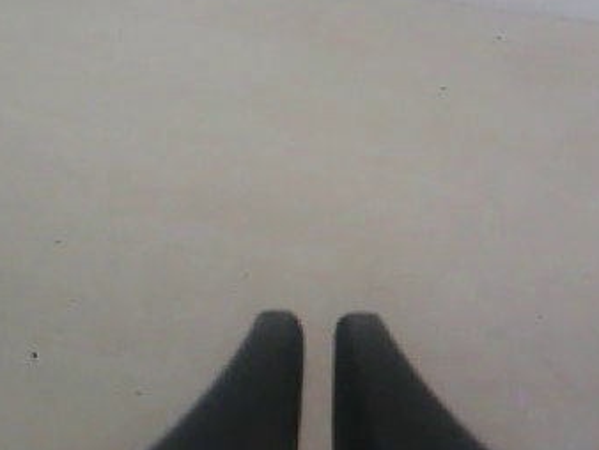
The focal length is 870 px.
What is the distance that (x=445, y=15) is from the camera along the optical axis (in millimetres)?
637

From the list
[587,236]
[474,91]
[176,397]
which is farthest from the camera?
[474,91]

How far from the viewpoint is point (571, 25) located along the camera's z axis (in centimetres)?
64.0

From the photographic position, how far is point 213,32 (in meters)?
0.587

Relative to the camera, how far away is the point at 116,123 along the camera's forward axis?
0.490 m

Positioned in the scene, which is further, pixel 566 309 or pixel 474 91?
pixel 474 91

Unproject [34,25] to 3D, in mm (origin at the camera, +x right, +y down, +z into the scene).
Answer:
(-174, -131, 577)

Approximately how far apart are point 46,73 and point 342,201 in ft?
0.680

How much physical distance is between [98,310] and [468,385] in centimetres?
15.7

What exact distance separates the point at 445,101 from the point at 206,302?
23.0 centimetres

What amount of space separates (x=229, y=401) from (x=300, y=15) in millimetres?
555

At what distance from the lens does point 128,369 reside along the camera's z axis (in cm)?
35.1

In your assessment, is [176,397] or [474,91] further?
[474,91]

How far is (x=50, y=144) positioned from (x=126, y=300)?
13.1 cm

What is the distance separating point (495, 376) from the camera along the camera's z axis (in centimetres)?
36.1

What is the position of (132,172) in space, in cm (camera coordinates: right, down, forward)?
(-8.7, -2.7, 45.5)

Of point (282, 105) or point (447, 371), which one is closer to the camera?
point (447, 371)

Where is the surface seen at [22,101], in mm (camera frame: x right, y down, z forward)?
(-157, -70, 501)

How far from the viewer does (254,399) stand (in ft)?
0.297

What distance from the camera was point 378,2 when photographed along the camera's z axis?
0.645 metres

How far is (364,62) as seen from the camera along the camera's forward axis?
22.38 inches

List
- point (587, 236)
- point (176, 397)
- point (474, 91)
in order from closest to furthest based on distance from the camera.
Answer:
point (176, 397), point (587, 236), point (474, 91)

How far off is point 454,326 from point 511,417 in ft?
0.165
